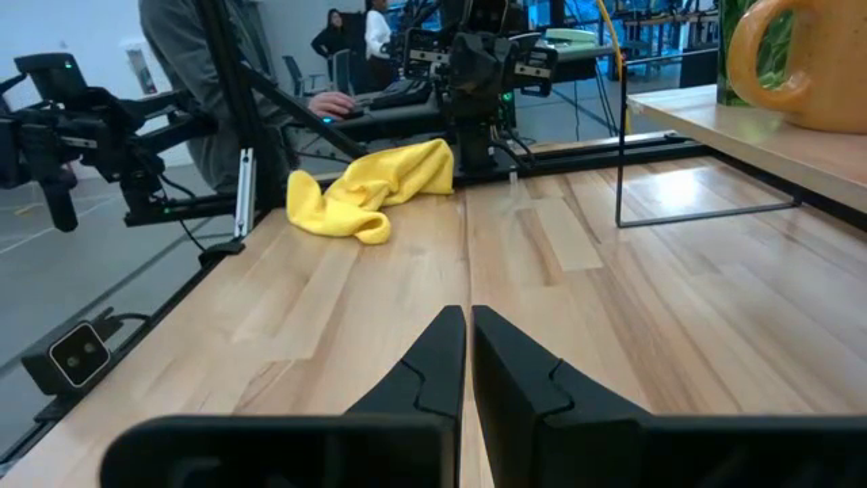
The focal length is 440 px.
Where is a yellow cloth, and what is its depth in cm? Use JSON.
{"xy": [396, 174], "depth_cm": 68.9}
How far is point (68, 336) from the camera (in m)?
0.368
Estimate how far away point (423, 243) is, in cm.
55.6
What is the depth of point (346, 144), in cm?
71.7
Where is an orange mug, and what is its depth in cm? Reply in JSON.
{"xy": [820, 96], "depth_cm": 25.5}
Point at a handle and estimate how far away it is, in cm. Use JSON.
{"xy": [783, 99], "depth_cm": 26.2}
